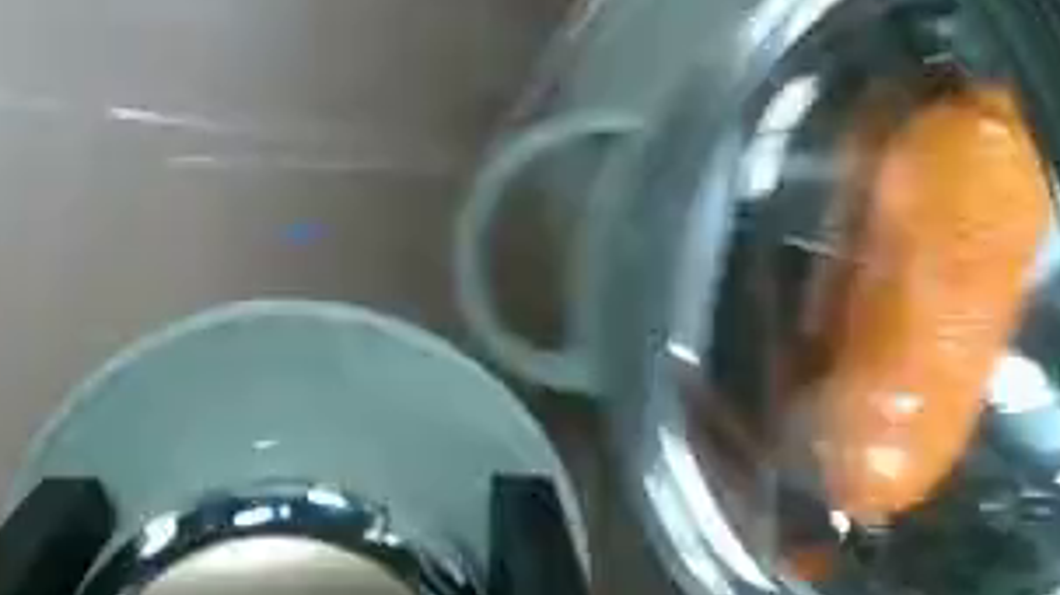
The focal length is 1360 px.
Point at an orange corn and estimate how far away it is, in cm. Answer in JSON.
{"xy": [949, 218], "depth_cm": 35.0}
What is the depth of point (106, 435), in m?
0.150
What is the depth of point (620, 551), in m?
0.388
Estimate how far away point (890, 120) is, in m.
0.344
